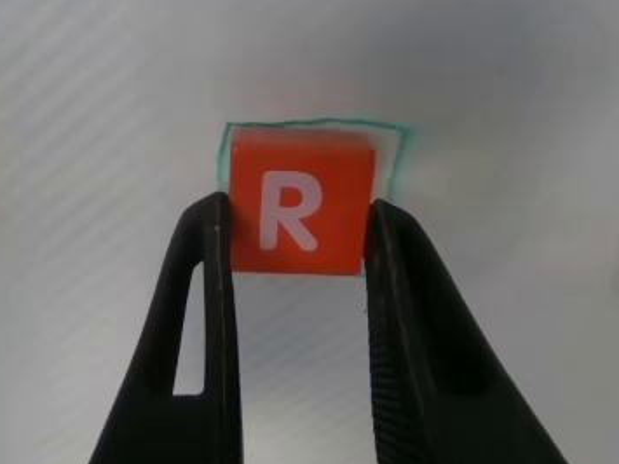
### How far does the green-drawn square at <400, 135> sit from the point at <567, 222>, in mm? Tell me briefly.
It comes to 51mm.

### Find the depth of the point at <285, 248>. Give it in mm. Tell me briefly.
Somewhere near 125mm.

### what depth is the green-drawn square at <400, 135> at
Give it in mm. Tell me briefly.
Maybe 134mm.

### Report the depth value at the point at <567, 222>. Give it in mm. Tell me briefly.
150mm from the camera.

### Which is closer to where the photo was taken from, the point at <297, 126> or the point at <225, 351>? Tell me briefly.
I'd say the point at <225, 351>.

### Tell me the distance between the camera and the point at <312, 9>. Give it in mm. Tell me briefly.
Its depth is about 120mm.

